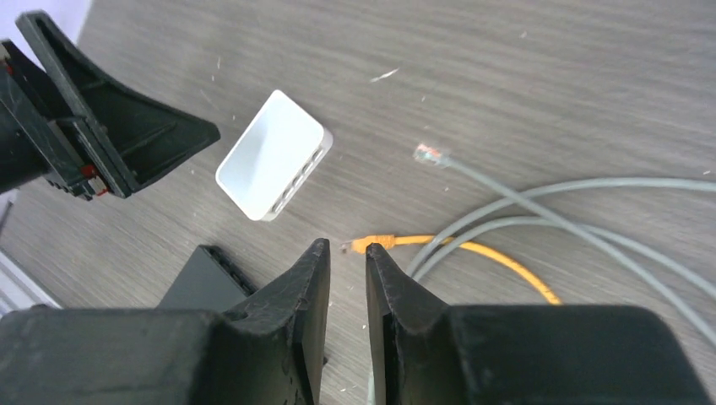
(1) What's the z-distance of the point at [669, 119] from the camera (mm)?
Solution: 242 mm or so.
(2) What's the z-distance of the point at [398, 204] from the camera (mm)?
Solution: 302 mm or so.
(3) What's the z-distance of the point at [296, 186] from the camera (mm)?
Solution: 330 mm or so.
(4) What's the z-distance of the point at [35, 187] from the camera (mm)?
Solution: 478 mm or so.
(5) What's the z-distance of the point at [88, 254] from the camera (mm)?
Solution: 429 mm or so.
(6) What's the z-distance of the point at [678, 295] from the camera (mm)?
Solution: 231 mm or so.
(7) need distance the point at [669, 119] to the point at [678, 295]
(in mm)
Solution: About 116 mm, straight-line.
